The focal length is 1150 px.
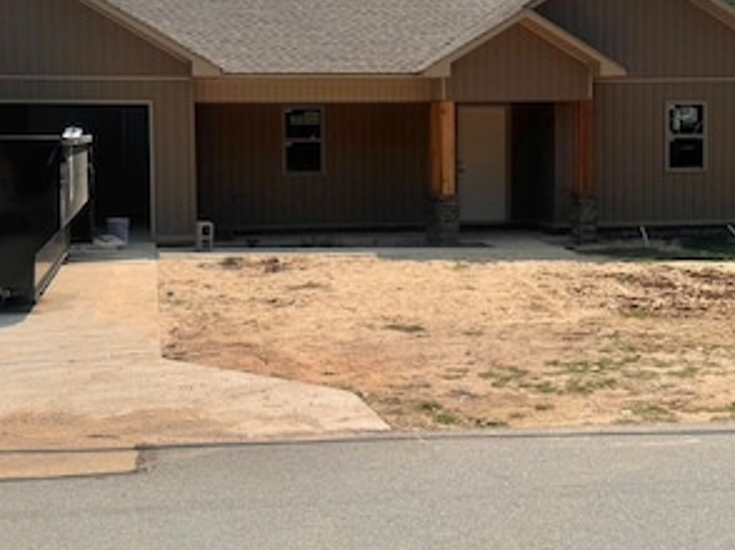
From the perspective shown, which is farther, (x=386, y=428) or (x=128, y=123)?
(x=128, y=123)

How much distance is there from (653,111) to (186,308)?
11.3m

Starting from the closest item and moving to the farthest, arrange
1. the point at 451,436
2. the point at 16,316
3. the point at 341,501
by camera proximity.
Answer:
the point at 341,501
the point at 451,436
the point at 16,316

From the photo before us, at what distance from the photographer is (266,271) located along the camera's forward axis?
15.8 m

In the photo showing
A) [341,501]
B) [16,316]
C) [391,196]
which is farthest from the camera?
[391,196]

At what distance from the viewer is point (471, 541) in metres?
5.16

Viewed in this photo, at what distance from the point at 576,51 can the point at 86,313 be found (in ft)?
33.8

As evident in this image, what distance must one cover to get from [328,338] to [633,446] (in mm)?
4485

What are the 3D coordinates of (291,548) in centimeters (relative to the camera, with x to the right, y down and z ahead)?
(-33, 117, 506)

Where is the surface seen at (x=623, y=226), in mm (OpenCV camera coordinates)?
(4615, -890, 20698)

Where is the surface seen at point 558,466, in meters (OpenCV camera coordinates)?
(1.05, 1.04, 6.43)

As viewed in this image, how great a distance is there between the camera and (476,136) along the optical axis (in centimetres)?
2217

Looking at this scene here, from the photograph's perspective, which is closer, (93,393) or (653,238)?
(93,393)

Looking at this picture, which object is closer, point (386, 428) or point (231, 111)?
point (386, 428)

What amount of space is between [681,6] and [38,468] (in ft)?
55.9

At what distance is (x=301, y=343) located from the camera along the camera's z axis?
419 inches

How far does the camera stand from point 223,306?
12794mm

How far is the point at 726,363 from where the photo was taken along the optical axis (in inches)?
382

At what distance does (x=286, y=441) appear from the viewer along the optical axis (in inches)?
279

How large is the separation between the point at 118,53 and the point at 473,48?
5682 millimetres

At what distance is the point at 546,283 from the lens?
49.1ft

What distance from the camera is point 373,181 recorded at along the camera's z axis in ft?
70.2

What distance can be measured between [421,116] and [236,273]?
718 centimetres
